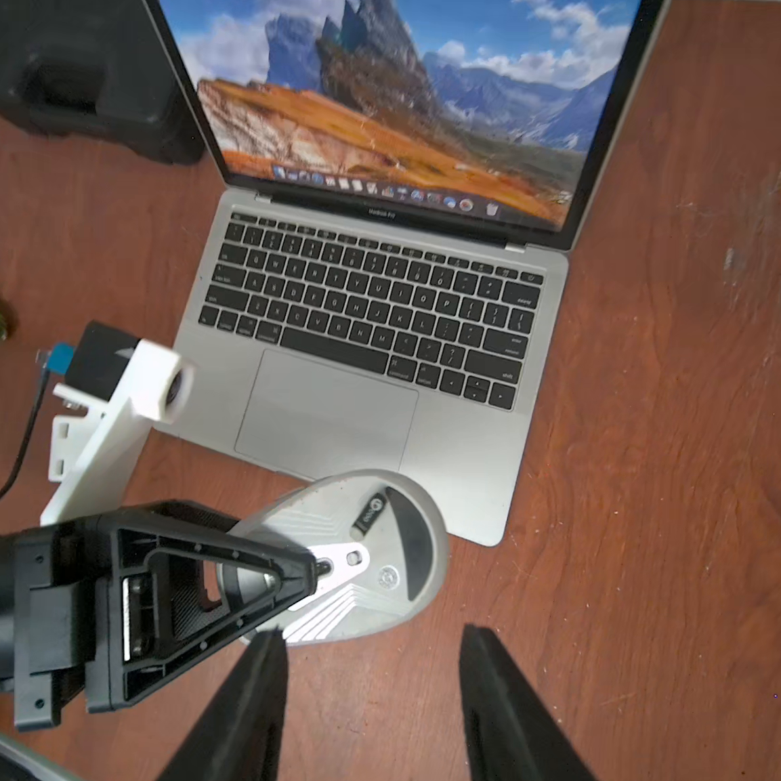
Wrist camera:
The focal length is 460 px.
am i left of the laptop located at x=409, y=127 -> yes
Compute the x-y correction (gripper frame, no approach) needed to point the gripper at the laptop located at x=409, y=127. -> right 20 mm, up 102 mm
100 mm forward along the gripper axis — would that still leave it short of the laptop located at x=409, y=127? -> yes
